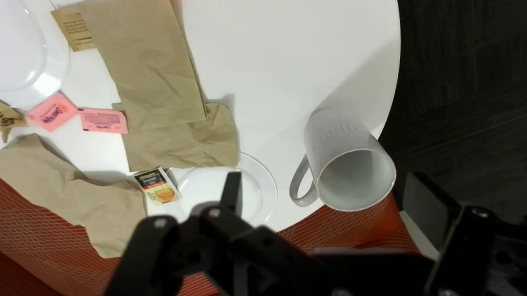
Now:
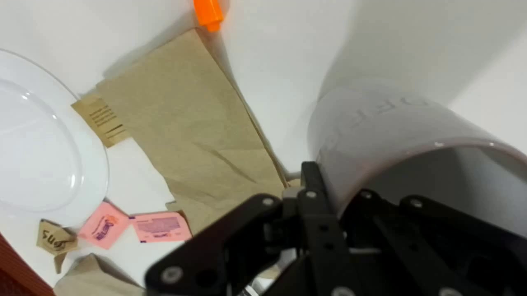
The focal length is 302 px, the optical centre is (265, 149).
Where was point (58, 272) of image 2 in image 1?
[5, 141]
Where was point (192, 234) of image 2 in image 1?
[128, 130]
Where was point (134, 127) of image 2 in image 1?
[100, 41]
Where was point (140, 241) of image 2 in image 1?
[83, 128]
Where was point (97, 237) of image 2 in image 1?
[44, 119]
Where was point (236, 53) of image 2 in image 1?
[188, 12]
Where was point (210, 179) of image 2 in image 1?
[151, 92]
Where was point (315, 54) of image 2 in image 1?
[237, 28]
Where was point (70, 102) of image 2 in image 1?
[49, 9]
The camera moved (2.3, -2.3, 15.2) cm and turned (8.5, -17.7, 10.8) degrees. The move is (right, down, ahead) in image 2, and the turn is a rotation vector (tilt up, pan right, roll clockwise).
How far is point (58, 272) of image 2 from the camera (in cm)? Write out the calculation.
Same point in image 1: (5, 141)
Lens distortion: small
Corrected for the turn = (5, 141) rotated by (-8.5, 17.7, -10.8) degrees = (140, 217)
Parallax in x = 140 - 58 = 82 px
Pixels from centre = 140 - 265 = -125 px
Depth = (focal length * move right - pixels from centre * move ahead) / parallax = (302 * 2.3 - (-125) * 15.2) / 82 = (694.6 - (-1900)) / 82 = 2594.6 / 82 = 31.6 cm
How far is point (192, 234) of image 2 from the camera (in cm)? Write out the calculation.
Same point in image 1: (128, 130)
Lens distortion: small
Corrected for the turn = (128, 130) rotated by (-8.5, 17.7, -10.8) degrees = (232, 190)
Parallax in y = 190 - 234 = -44 px
Pixels from centre = 190 - 149 = 41 px
Depth = (focal length * move down - pixels from centre * move ahead) / parallax = (302 * (-2.3) - 41 * 15.2) / (-44) = (-694.6 - 623.2) / (-44) = -1317.8 / (-44) = 29.9 cm
